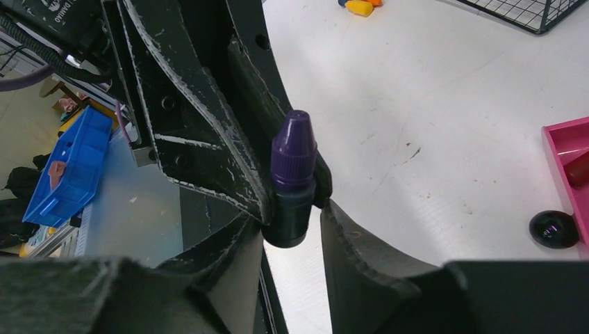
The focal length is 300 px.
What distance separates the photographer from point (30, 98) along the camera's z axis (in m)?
2.843

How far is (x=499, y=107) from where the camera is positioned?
1.056 ft

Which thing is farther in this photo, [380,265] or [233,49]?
[233,49]

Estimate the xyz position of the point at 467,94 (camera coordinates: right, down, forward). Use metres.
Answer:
(0.201, -0.087, 0.348)

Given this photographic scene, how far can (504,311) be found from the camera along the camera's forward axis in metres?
0.030

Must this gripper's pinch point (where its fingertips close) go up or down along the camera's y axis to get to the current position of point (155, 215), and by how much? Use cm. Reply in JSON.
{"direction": "down", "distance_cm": 7.5}

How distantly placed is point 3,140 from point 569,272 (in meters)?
3.478

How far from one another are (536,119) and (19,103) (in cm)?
374.1

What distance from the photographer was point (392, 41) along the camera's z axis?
0.452 meters

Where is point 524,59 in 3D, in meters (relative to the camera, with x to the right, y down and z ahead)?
(0.255, -0.122, 0.329)

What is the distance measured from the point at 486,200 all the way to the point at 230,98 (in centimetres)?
27.3

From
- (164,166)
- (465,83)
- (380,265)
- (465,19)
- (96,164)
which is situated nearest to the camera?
(380,265)

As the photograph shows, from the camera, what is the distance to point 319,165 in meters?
0.123

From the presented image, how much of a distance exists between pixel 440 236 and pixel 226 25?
27.4 centimetres

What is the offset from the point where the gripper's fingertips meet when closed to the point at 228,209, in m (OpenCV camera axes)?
(-0.108, 0.047, 0.341)

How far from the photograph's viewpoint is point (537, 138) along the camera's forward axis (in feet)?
0.949

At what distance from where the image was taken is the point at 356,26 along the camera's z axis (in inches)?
20.26

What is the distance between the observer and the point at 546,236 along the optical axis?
230mm

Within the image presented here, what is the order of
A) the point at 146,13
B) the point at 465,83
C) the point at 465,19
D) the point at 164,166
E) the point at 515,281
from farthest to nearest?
the point at 465,19 > the point at 465,83 > the point at 164,166 > the point at 146,13 > the point at 515,281

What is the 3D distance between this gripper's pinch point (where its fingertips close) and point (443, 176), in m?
0.237

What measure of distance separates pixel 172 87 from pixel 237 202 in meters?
0.064

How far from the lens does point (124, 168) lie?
31.13 inches

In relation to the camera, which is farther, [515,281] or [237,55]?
[237,55]

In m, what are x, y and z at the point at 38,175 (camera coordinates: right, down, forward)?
(-2.046, 0.048, 2.365)

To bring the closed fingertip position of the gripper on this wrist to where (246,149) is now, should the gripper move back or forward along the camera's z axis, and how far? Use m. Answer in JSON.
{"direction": "back", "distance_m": 0.032}

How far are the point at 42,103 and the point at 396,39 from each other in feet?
11.928

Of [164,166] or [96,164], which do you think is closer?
[164,166]
